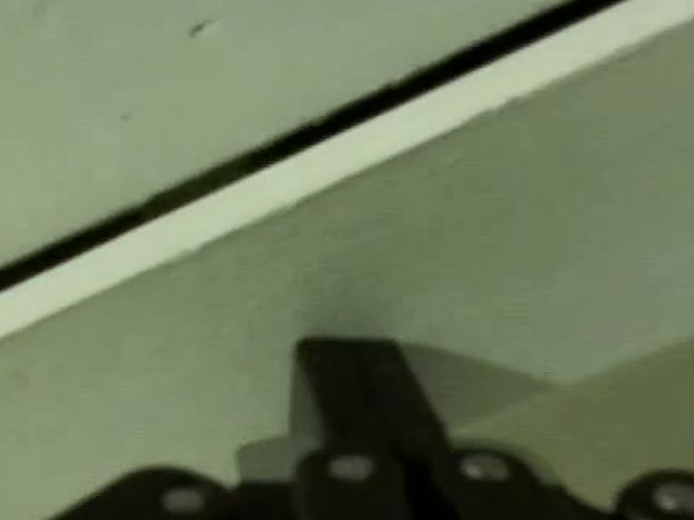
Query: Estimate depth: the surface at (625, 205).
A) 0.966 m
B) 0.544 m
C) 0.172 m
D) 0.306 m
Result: C
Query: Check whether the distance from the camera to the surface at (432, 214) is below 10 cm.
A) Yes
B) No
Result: B
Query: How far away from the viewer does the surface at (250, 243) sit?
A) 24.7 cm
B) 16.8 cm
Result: B
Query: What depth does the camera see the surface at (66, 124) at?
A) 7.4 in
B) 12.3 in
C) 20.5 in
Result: A
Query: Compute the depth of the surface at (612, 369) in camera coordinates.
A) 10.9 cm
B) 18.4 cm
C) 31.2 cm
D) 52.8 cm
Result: B
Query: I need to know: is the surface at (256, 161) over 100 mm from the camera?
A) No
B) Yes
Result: B
